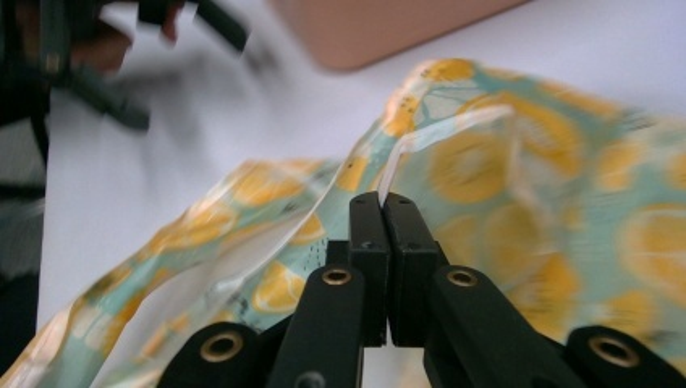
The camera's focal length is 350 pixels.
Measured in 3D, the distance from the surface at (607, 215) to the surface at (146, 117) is 9 inches.
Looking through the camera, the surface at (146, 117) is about 7 inches away.
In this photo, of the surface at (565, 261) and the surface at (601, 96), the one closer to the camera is the surface at (565, 261).
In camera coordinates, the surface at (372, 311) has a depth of 3 inches.
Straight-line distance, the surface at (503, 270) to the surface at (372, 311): 4 inches.
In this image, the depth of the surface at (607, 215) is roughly 6 inches.
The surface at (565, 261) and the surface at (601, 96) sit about 5 inches from each other.
